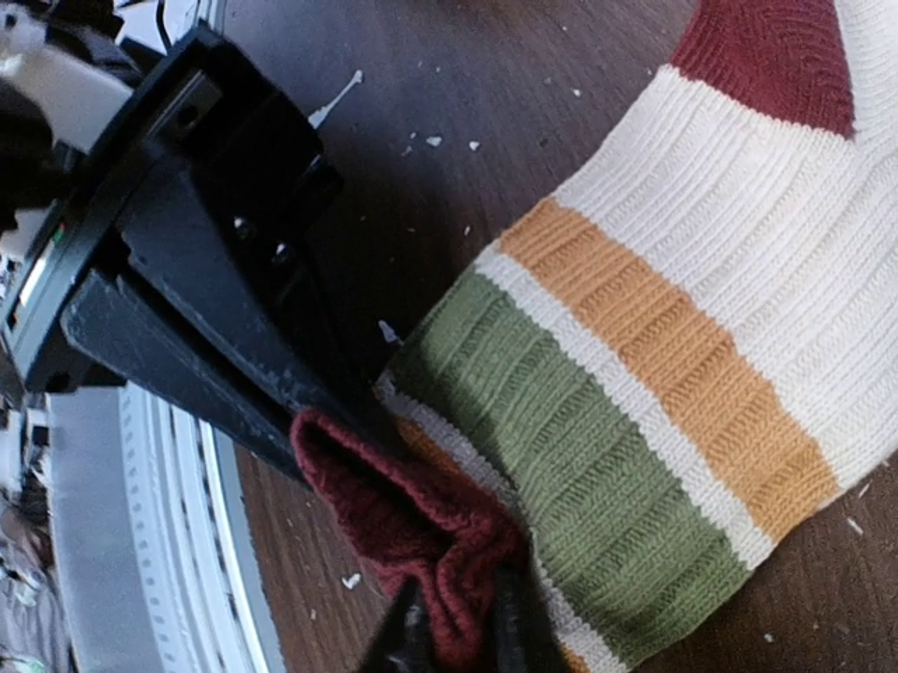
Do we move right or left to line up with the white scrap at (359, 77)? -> left
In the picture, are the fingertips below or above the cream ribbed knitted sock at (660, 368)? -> Below
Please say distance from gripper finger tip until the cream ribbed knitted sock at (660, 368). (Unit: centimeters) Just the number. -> 6.1
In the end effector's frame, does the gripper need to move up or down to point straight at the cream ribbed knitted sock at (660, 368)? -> up
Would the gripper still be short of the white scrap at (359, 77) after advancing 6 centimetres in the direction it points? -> Yes
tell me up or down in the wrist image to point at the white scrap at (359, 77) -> up
